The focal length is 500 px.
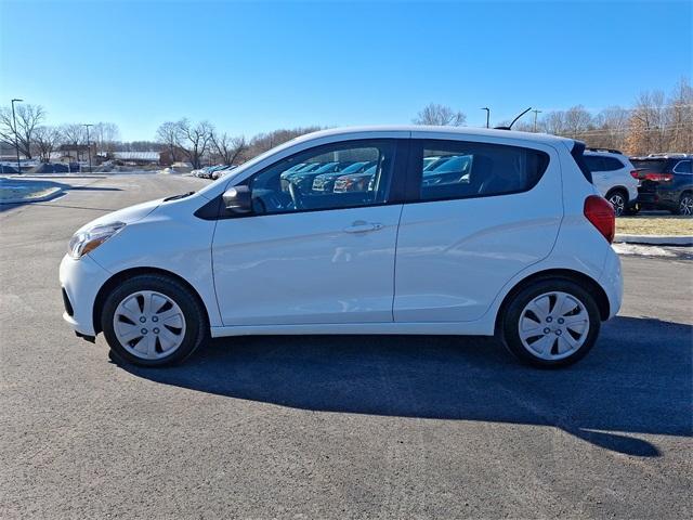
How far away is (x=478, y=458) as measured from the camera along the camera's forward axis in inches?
109

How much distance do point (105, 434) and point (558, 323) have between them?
3.21 metres

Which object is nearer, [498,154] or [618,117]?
[498,154]

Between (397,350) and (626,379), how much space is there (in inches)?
68.6

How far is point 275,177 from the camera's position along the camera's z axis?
12.5ft

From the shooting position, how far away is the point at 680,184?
13.9 meters

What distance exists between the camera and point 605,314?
3936mm

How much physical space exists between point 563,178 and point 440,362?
1.71 meters

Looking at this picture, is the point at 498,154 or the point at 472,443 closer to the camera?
the point at 472,443

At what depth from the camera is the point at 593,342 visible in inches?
153

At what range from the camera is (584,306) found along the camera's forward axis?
382cm

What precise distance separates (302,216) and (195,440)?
167 cm

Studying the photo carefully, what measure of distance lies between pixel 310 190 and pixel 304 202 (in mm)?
119

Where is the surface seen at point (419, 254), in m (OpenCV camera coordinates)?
(0.54, -0.04, 3.69)

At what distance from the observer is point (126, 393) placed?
11.4 feet

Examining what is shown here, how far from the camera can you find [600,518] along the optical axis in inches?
91.3

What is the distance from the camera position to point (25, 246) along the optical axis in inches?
372

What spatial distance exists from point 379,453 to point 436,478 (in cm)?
36

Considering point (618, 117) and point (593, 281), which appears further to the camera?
point (618, 117)

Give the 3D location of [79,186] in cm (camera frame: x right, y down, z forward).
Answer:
(-1861, -510, 3509)

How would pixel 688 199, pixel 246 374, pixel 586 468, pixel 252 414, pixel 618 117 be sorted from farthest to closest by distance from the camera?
pixel 618 117, pixel 688 199, pixel 246 374, pixel 252 414, pixel 586 468

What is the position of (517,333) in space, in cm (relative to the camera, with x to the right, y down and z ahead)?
(130, 56, 385)

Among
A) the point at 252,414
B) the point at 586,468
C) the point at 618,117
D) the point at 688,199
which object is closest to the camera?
the point at 586,468
